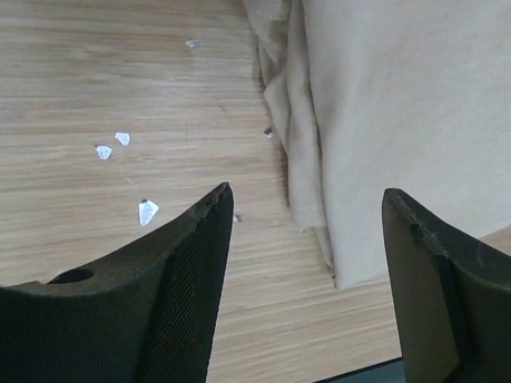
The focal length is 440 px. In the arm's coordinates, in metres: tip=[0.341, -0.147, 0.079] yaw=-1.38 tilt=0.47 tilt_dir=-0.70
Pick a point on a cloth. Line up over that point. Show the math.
Cloth: pixel (464, 28)
Where the gripper would land: (256, 102)
Offset right in the image ≈ 0.094 m
Offset up in the image ≈ 0.032 m
Image right, in the arm's axes = (cos(yaw), sin(yaw)) = (cos(-1.38), sin(-1.38)) = (0.190, -0.982)
Image up, in the arm's axes = (-sin(yaw), cos(yaw)) = (0.982, 0.190)
Move = offset right · image right + offset up · image up = 0.094 · (0.190, -0.982) + 0.032 · (0.982, 0.190) = (0.049, -0.086) m
Target = tip + move = (0.341, -0.147) + (0.049, -0.086) = (0.390, -0.233) m
Length of the move = √(0.049² + (-0.086)²) = 0.099 m
Lined up to begin with (within 0.02 m)? 0.099 ≥ 0.02, so no
